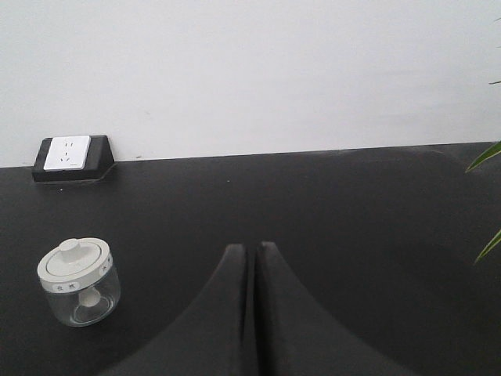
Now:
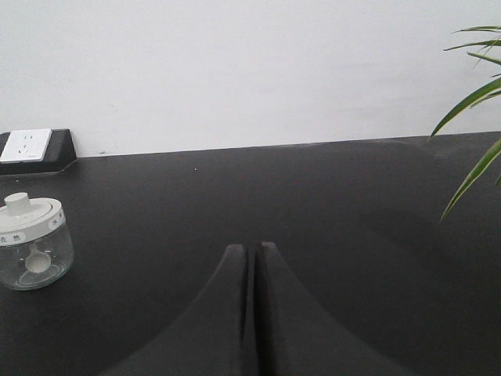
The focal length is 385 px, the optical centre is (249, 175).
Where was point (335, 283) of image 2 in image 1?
[367, 334]
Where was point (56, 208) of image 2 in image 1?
[105, 253]
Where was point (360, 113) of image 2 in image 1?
[396, 120]
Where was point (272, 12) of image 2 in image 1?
[308, 20]
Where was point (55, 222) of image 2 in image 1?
[104, 267]
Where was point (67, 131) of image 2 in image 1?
[105, 137]
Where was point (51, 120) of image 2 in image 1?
[88, 125]
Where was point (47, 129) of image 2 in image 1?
[86, 136]
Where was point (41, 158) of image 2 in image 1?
[82, 166]
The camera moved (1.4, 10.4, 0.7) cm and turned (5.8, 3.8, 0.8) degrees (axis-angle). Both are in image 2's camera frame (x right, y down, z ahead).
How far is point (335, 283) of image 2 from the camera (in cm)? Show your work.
Same point in image 1: (367, 334)
Lens distortion: small
Without the rotation = (367, 334) rotated by (-5.8, -3.8, -0.8) degrees = (347, 377)
Parallax in y = 377 - 283 = 94 px
Pixels from centre = 377 - 175 = 202 px
Depth = (focal length * move down - pixels from centre * move ahead) / parallax = (385 * 10.4 - 202 * 0.7) / 94 = (4004 - 141.4) / 94 = 3862.6 / 94 = 41.1 cm
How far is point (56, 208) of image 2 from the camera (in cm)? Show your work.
Same point in image 1: (105, 253)
Lens distortion: small
Without the rotation = (105, 253) rotated by (-5.8, -3.8, -0.8) degrees = (72, 300)
Parallax in y = 300 - 208 = 92 px
Pixels from centre = 300 - 175 = 125 px
Depth = (focal length * move down - pixels from centre * move ahead) / parallax = (385 * 10.4 - 125 * 0.7) / 92 = (4004 - 87.5) / 92 = 3916.5 / 92 = 42.6 cm
